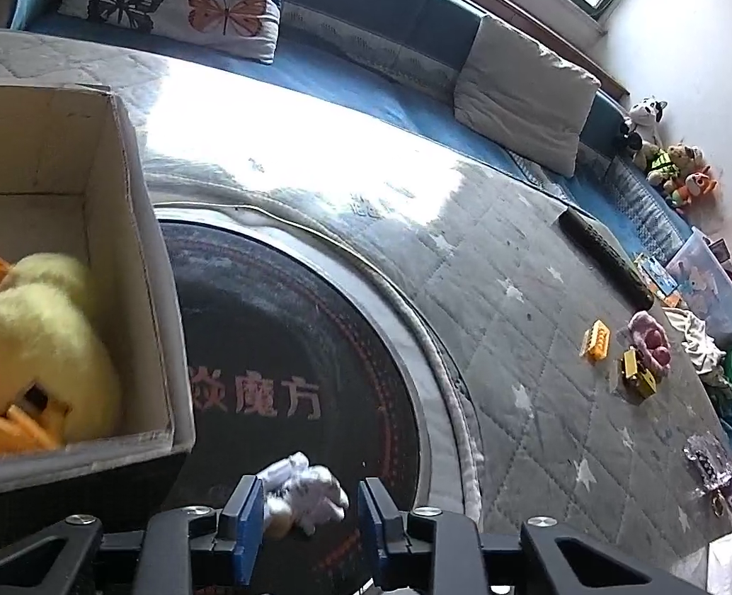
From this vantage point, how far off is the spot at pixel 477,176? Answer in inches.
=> 22
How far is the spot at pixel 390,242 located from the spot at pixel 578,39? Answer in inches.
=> 113
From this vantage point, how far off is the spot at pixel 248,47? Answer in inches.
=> 51
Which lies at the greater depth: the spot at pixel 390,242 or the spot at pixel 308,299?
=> spot at pixel 390,242
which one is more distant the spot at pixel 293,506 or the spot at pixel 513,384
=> spot at pixel 513,384
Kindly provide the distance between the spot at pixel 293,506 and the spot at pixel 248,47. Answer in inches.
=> 54
